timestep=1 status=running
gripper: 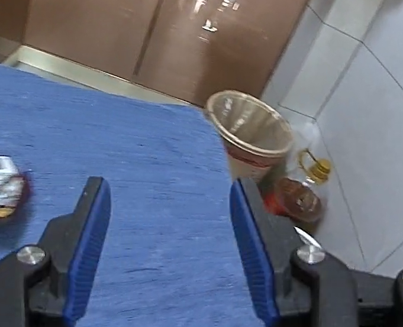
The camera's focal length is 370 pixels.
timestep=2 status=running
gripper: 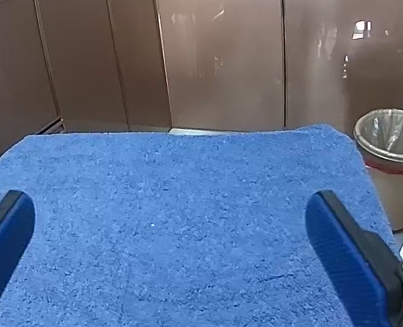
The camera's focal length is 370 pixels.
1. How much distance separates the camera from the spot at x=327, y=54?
The camera is 109.1 cm from the spot at x=327, y=54.
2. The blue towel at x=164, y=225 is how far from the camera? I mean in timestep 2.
Close to 41.5 cm.
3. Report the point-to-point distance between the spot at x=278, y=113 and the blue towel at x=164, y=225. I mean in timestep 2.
About 93.2 cm apart.
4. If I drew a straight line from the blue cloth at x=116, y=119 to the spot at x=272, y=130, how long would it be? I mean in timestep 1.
67.5 cm
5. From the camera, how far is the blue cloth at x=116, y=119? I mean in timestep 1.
Approximately 49.3 cm.
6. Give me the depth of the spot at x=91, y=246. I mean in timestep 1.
Roughly 9.4 cm from the viewpoint.
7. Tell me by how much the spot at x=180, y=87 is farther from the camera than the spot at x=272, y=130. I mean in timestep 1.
Looks like 19.3 cm.
